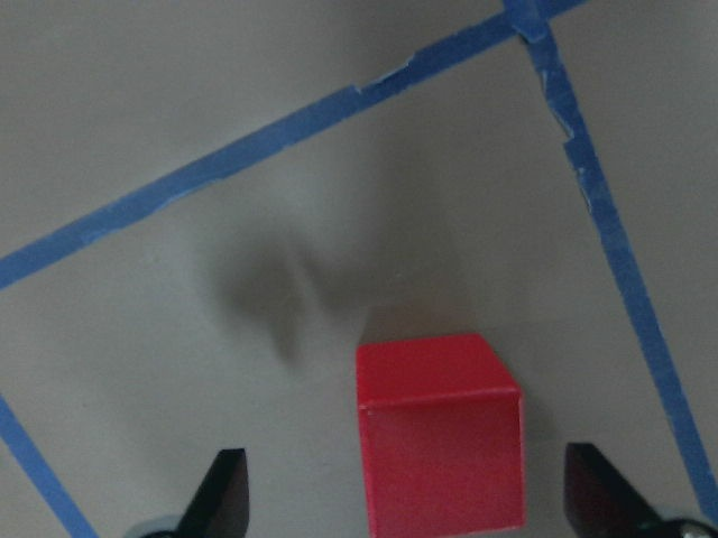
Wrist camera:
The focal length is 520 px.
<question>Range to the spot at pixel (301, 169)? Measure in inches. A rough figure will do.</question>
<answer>Maybe 7 inches.</answer>
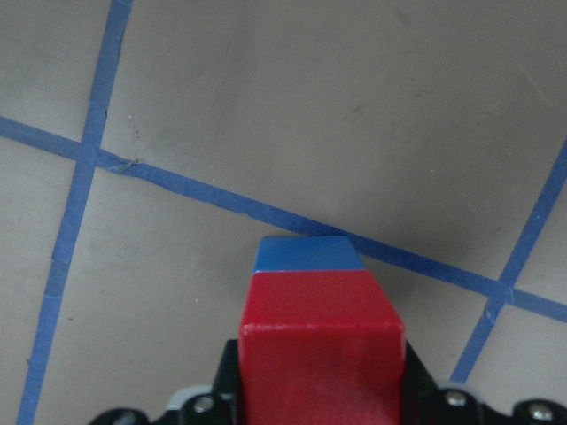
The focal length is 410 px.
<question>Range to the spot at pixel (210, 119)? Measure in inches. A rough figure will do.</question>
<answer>Maybe 8 inches.</answer>
